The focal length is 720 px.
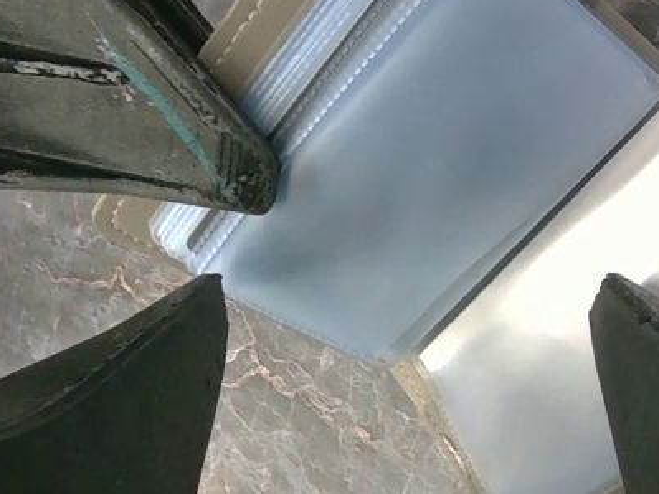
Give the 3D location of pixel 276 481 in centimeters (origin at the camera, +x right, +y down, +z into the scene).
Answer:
(-1.5, 7.2, 22.8)

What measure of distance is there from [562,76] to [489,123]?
1.6cm

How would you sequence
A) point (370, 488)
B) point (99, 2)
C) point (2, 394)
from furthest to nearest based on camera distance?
point (370, 488) > point (99, 2) > point (2, 394)

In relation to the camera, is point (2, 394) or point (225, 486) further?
point (225, 486)

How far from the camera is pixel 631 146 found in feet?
0.444

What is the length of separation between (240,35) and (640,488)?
10.7cm

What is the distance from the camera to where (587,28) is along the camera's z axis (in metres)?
0.127

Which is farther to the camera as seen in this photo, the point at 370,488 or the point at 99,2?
the point at 370,488

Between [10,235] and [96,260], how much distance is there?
0.070 meters

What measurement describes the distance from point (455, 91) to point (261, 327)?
0.414 feet

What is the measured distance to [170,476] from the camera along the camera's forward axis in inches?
4.70

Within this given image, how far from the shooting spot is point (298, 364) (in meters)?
0.225

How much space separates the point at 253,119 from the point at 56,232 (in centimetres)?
20.5

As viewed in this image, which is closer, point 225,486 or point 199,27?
point 199,27

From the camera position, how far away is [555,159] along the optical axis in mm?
140

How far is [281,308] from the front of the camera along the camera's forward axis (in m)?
0.161

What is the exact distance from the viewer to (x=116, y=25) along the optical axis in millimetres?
130

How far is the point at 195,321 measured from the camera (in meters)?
0.130

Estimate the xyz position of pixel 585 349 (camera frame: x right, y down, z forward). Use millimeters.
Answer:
(54, 22, 146)

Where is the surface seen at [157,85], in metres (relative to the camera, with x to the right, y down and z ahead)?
(-0.031, -0.030, 0.135)

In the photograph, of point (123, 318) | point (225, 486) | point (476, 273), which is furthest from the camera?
point (123, 318)

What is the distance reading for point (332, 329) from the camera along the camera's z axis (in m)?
0.165
